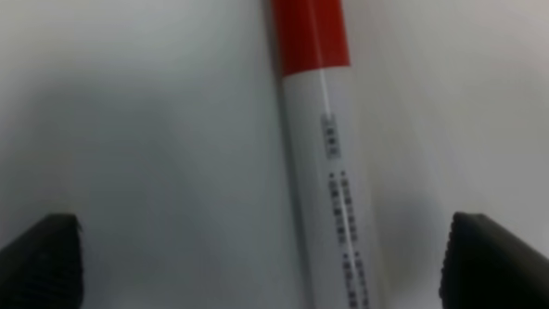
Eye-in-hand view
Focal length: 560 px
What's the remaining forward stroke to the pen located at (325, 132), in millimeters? It's 7 mm.
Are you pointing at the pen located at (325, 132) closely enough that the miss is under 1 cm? no
